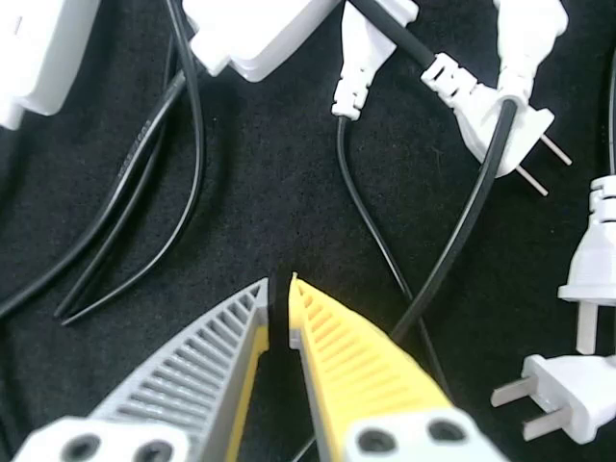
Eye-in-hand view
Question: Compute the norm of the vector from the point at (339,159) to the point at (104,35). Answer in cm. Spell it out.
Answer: Eight centimetres.

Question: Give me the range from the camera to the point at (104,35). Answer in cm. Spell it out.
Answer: Fourteen centimetres.

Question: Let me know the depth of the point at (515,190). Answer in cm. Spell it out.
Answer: Fourteen centimetres.

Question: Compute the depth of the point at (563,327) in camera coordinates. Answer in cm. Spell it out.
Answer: Thirteen centimetres.

